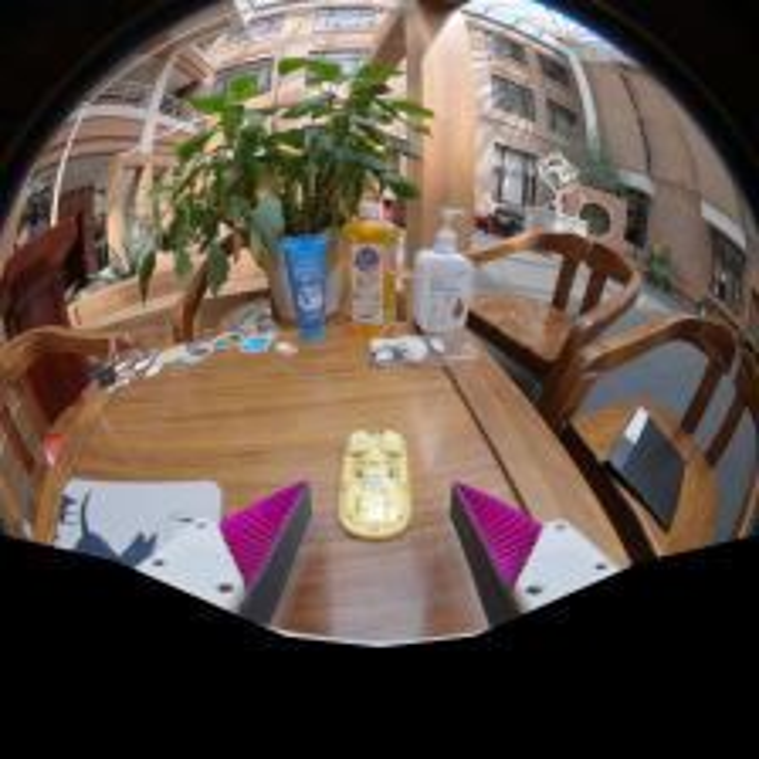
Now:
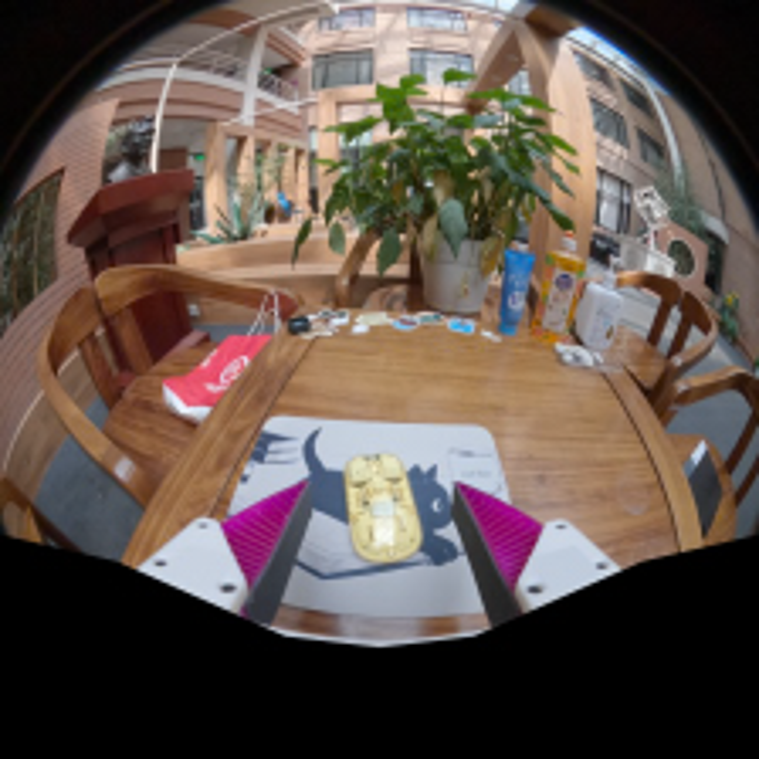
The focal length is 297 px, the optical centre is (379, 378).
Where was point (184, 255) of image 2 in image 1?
[83, 302]
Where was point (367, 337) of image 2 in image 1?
[158, 378]
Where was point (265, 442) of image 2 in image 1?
[65, 505]
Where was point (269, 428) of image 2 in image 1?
[67, 492]
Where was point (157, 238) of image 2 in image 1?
[50, 295]
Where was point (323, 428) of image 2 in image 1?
[92, 492]
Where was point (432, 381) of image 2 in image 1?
[187, 425]
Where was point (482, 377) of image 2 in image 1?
[245, 410]
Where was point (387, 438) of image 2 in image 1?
[128, 501]
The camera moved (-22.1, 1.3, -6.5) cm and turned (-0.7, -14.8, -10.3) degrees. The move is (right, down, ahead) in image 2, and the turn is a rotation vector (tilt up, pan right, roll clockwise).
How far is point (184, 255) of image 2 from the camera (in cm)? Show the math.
Match in image 1: (83, 302)
Lens distortion: too large to triangulate
Estimated depth ≈ 201.0 cm
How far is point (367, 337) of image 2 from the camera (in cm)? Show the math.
Match in image 1: (158, 378)
Lens distortion: too large to triangulate
Estimated depth ≈ 50.4 cm
